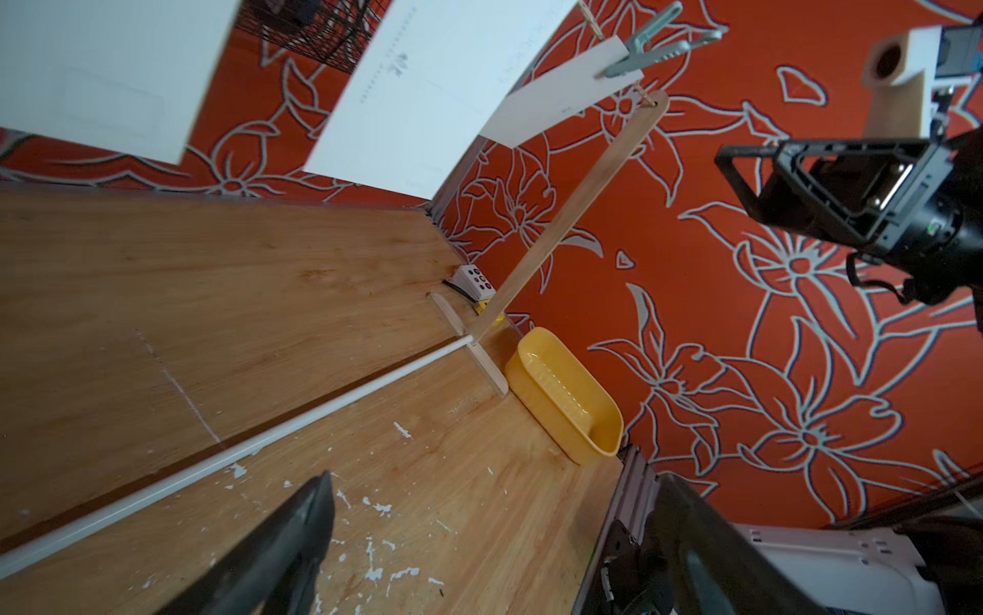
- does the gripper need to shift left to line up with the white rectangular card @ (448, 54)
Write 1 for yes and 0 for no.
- 1
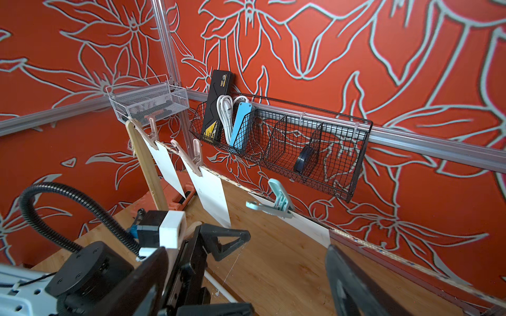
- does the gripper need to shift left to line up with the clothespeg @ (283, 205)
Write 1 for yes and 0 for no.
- 0
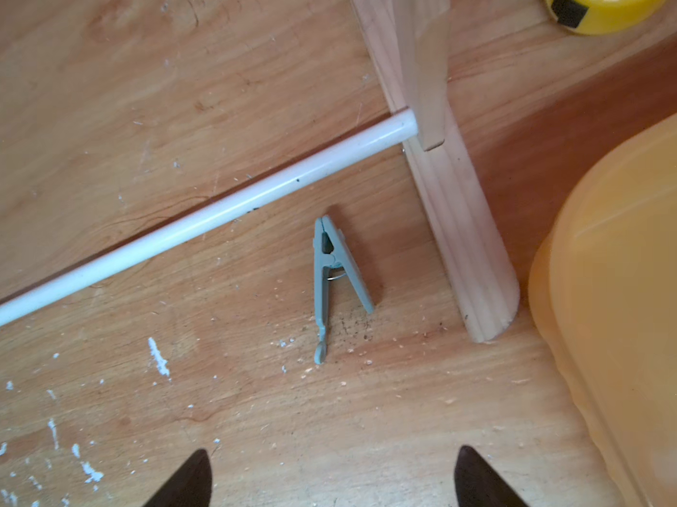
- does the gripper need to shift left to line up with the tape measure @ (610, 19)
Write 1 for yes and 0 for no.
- 0
